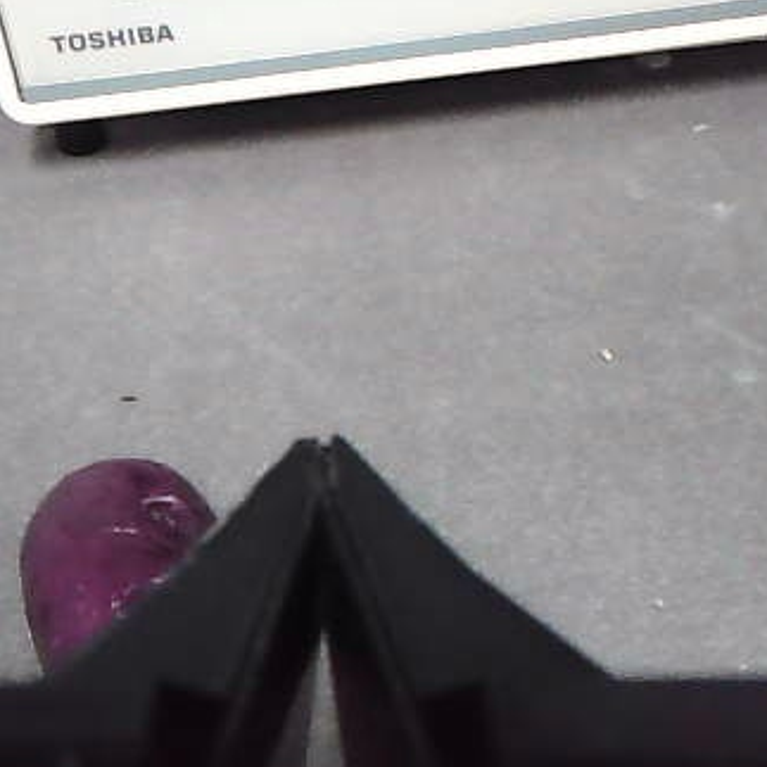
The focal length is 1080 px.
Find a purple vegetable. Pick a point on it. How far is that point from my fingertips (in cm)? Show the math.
Where the fingertips would meet: pixel (328, 514), depth ~ 12.3 cm
Purple vegetable: pixel (108, 547), depth ~ 21.0 cm
Forward = object depth - fingertip depth = 21.0 - 12.3 = 8.7 cm
Right of the fingertips ~ -4.2 cm
Down from the fingertips ~ 2.7 cm
Straight-line distance = sqrt(forward**2 + right**2 + down**2) = sqrt(8.7**2 + (-4.2)**2 + 2.7**2) = 10.0 cm
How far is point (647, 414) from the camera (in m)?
0.281
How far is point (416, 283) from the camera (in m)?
0.334
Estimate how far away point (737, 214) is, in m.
0.348
